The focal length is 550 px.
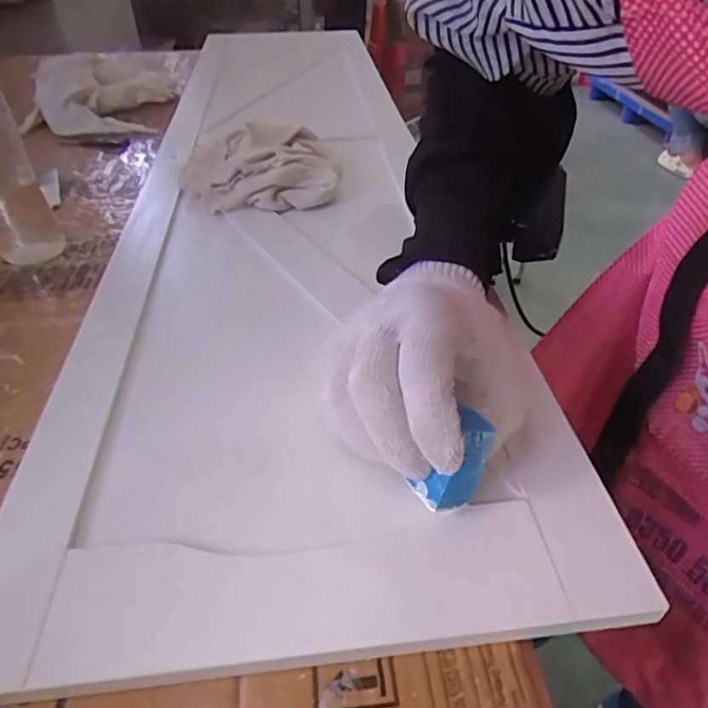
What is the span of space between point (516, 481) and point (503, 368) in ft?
0.187

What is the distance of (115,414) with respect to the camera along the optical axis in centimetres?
32.0

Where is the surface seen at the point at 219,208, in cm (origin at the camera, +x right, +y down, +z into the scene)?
(-12.4, -13.5, 50.8)

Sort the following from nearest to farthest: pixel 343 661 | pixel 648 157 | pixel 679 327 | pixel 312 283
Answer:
pixel 343 661, pixel 679 327, pixel 312 283, pixel 648 157

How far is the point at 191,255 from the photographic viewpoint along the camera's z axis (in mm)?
461

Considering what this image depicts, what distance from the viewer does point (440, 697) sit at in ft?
0.706

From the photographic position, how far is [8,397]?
0.353 metres

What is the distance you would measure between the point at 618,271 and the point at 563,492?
231 millimetres

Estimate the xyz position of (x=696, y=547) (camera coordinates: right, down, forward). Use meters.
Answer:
(0.246, 0.139, 0.394)

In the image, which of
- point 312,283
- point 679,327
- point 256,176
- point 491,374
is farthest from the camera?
point 256,176

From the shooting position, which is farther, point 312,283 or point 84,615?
point 312,283

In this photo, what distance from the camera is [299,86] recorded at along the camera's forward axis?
33.25 inches

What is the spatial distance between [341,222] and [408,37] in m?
2.134

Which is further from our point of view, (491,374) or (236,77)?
(236,77)

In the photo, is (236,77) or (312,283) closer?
(312,283)

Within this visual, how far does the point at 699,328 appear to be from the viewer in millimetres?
339

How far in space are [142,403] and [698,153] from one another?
2.460 m

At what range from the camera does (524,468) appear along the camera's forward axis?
0.282m

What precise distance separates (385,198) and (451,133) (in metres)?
0.172

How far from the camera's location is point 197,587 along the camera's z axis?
9.54 inches

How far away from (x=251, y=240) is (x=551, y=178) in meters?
0.248

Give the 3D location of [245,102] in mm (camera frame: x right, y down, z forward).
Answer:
(-155, -359, 783)

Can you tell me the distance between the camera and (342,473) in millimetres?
283
